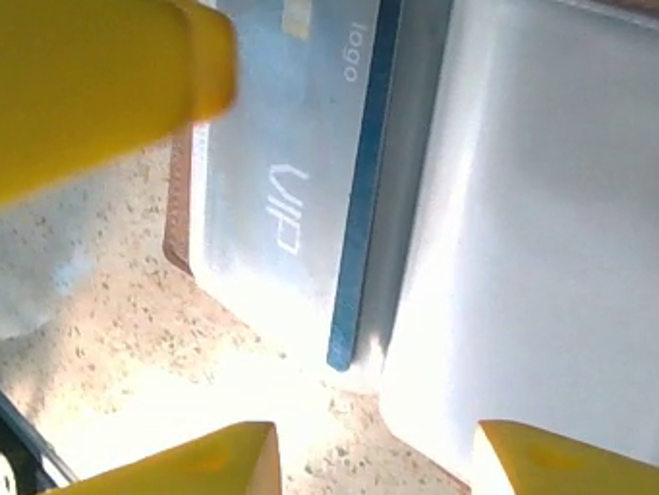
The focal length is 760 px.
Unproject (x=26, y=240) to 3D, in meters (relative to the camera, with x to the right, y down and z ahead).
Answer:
(-0.126, -0.003, 0.321)

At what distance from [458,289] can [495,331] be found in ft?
0.034

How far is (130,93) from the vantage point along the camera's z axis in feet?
0.264

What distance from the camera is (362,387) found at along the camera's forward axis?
0.169 meters

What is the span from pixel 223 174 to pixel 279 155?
23 millimetres

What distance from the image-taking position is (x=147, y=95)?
82 mm

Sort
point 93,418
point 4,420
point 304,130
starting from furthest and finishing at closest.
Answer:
1. point 4,420
2. point 93,418
3. point 304,130

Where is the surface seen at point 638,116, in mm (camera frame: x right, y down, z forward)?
(46, -19, 109)

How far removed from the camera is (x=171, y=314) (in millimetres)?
247

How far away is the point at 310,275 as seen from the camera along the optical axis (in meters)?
0.166

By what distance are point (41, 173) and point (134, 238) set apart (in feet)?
0.589

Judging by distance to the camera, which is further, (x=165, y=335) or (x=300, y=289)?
(x=165, y=335)

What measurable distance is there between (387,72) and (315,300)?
0.054 metres

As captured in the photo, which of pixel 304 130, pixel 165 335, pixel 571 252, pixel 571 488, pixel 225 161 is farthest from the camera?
pixel 165 335

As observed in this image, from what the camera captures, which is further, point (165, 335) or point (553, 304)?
point (165, 335)

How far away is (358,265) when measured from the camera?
15.6 centimetres

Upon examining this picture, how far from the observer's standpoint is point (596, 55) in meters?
0.111

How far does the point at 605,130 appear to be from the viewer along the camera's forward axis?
11.3 centimetres

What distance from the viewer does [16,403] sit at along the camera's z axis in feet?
1.254

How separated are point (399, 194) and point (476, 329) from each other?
0.029 meters

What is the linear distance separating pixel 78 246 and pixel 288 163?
0.150m

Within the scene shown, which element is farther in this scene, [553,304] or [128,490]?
[553,304]

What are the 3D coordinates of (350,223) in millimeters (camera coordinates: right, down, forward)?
(4, -5, 153)
